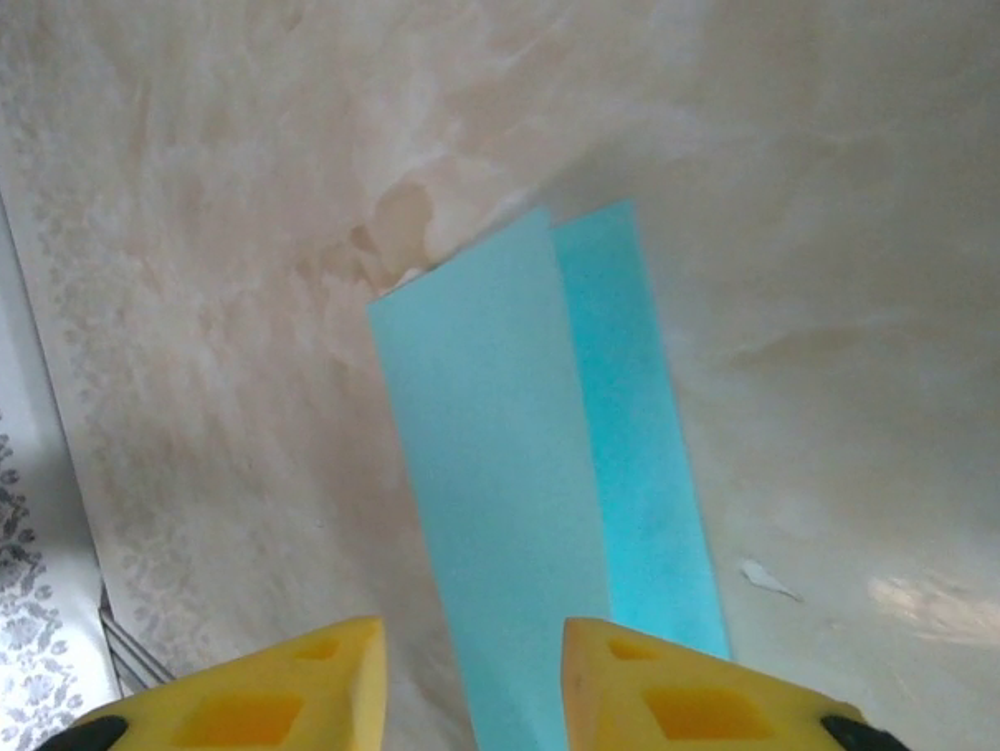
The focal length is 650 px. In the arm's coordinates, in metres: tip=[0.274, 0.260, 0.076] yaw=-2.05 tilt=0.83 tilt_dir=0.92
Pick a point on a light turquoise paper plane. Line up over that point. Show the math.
Light turquoise paper plane: pixel (521, 354)
Going straight down, the gripper lands at: (703, 503)
Offset right in the image ≈ -0.051 m
Offset up in the image ≈ 0.023 m
Image right, in the arm's axes = (cos(yaw), sin(yaw)) = (cos(-2.05), sin(-2.05)) = (-0.461, -0.887)
Image up, in the arm's axes = (-sin(yaw), cos(yaw)) = (0.887, -0.461)
Move = offset right × image right + offset up × image up = -0.051 × (-0.461, -0.887) + 0.023 × (0.887, -0.461) = (0.044, 0.035) m
Target = tip + move = (0.274, 0.260) + (0.044, 0.035) = (0.318, 0.295) m
Distance to move = √(0.044² + 0.035²) = 0.056 m
Lined up before the move (within 0.02 m)? 0.056 ≥ 0.02, so no
